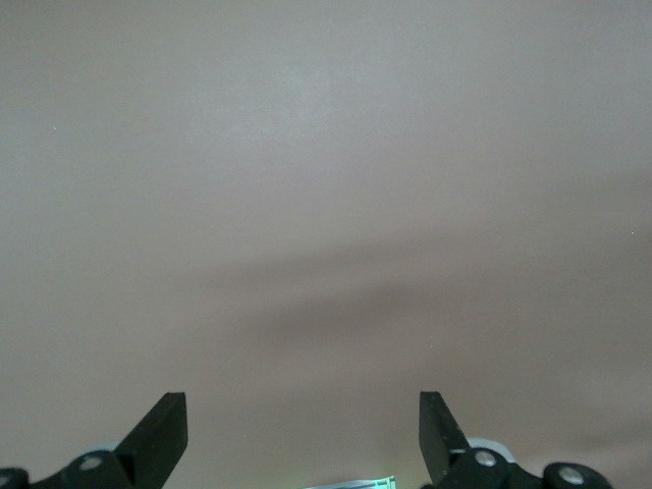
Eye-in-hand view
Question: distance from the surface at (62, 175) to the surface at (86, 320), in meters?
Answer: Around 0.214 meters.

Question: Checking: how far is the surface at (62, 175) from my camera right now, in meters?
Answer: The camera is 0.543 meters from the surface at (62, 175).

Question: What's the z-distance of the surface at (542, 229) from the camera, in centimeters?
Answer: Looks like 58.1 centimeters.

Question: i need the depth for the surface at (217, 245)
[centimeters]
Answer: I'd say 57.1 centimeters.

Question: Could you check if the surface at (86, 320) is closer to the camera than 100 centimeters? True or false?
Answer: true

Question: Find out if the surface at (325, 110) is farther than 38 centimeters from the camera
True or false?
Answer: true

